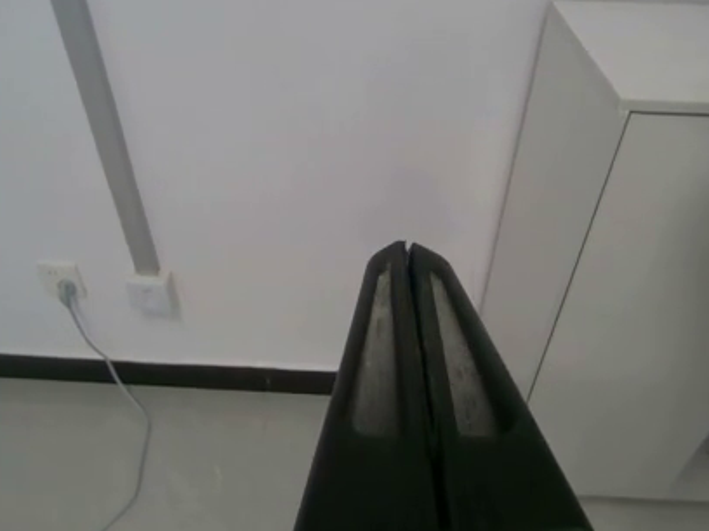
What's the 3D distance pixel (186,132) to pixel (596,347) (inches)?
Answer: 21.0 inches.
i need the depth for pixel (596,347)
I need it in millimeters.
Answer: 573 millimeters.
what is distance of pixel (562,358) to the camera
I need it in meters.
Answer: 0.583 meters.
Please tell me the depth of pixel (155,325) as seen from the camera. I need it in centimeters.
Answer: 93.2 centimeters.
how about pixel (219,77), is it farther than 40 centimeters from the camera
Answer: Yes.
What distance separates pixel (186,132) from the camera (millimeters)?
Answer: 713 millimeters.
